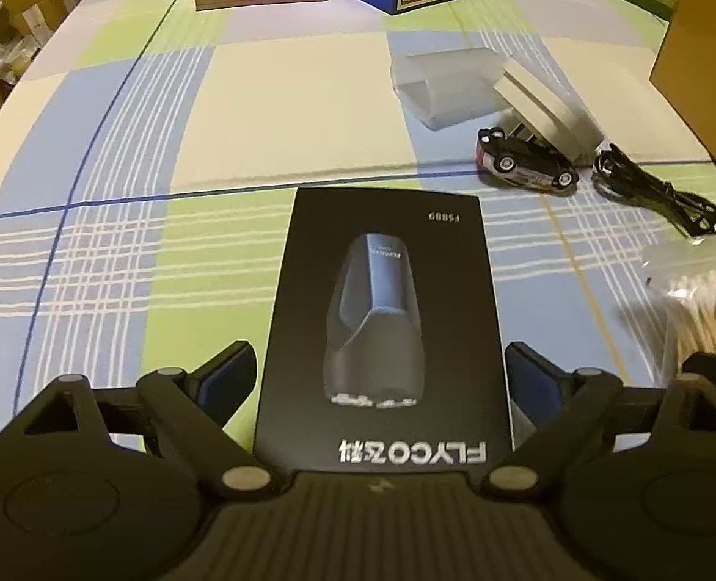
the spot at pixel x=377, y=251 range from camera ... 155 millimeters.
est. distance the spot at pixel x=29, y=172 to the spot at pixel x=683, y=82 ... 508 millimeters.
camera range to the spot at pixel x=493, y=232 ... 228 millimeters.
the spot at pixel x=476, y=379 z-depth ... 131 millimeters.
farthest of the spot at pixel x=683, y=82 and the spot at pixel x=219, y=21 ... The spot at pixel x=219, y=21.
farther object (the spot at pixel x=390, y=19 | the spot at pixel x=29, y=172) ... The spot at pixel x=390, y=19.
